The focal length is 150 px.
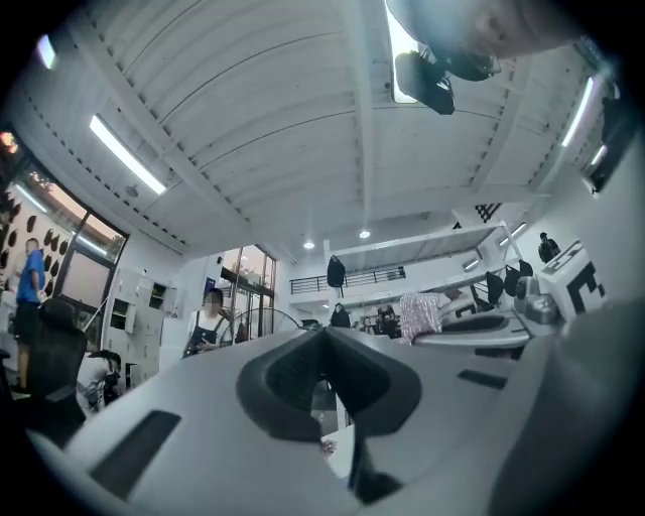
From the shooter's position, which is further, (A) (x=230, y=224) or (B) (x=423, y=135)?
(A) (x=230, y=224)

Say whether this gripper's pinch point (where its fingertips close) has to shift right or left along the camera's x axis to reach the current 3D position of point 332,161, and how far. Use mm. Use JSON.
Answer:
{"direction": "right", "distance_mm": 110}

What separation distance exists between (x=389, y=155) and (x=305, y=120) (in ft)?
3.341

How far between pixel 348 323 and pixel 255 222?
2.168 metres

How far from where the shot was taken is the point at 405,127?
3.900 feet

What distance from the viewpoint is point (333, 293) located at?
3.920 feet

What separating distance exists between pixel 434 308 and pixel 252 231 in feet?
8.895

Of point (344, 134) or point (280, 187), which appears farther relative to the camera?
point (280, 187)

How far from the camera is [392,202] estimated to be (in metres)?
2.098

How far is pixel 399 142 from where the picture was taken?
1.355m

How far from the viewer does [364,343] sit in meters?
0.079

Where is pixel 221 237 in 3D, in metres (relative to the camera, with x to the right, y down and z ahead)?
(-1.853, -0.327, 2.494)

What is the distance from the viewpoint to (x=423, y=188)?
1.987 metres

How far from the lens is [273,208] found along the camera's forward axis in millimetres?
2169

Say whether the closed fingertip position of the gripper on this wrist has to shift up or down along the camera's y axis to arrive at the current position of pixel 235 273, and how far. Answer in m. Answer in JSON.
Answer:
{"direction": "down", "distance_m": 0.542}

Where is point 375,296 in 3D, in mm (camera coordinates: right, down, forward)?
(407, 318, 1096)

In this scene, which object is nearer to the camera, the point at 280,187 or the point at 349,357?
the point at 349,357

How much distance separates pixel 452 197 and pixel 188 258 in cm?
522.4

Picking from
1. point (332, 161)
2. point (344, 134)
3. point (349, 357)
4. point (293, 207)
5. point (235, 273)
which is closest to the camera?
point (349, 357)

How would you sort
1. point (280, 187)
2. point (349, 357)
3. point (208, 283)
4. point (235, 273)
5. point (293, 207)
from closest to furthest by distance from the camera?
1. point (349, 357)
2. point (280, 187)
3. point (293, 207)
4. point (208, 283)
5. point (235, 273)

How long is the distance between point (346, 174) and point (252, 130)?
3.812 feet

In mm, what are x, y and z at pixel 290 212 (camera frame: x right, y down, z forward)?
(-481, -667, 2279)

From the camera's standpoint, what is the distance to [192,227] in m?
2.225

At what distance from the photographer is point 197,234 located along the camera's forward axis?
2.405 m

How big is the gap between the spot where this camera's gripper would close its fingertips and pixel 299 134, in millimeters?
1717

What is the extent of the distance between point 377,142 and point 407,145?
0.378 m

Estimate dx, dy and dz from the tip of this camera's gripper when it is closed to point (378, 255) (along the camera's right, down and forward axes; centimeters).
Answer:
(54.4, -4.9, 131.8)
